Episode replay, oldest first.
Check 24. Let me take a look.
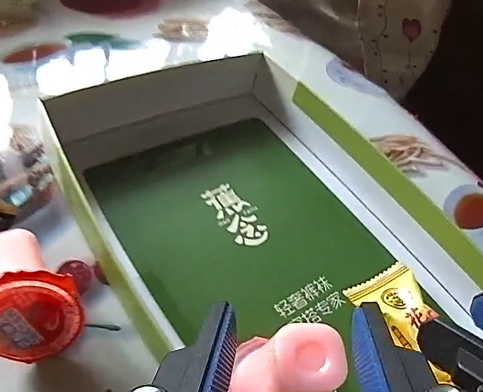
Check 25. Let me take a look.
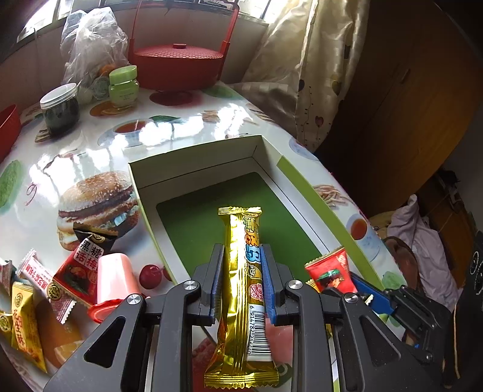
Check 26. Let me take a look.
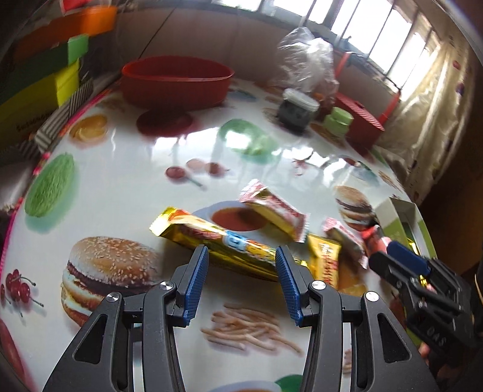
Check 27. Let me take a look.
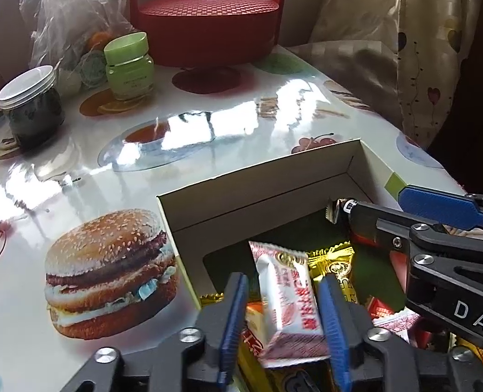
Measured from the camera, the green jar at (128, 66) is 261 millimeters away.
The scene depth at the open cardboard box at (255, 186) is 175 millimeters.
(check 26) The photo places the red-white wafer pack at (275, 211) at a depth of 168 millimeters.
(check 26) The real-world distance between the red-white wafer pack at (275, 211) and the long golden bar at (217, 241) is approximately 65 millimeters.
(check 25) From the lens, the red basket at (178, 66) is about 264 millimeters away.
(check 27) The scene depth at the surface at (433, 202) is 138 millimeters.
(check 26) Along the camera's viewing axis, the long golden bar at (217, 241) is 128 millimeters out.
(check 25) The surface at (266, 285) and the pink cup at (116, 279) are 87 millimeters apart.
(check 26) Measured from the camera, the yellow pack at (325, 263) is 145 millimeters away.
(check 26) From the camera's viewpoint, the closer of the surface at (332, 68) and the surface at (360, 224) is the surface at (360, 224).
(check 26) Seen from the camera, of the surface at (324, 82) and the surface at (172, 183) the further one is the surface at (324, 82).
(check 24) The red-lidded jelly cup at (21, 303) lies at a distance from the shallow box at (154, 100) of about 147 millimeters.
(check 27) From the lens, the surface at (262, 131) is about 250 millimeters away.
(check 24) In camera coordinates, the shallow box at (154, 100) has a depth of 245 millimeters.
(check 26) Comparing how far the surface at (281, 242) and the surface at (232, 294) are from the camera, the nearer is the surface at (232, 294).
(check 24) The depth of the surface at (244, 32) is 364 millimeters.
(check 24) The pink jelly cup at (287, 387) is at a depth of 127 millimeters.
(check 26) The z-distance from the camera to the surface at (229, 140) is 245 millimeters.
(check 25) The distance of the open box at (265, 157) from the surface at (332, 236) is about 114 millimeters.
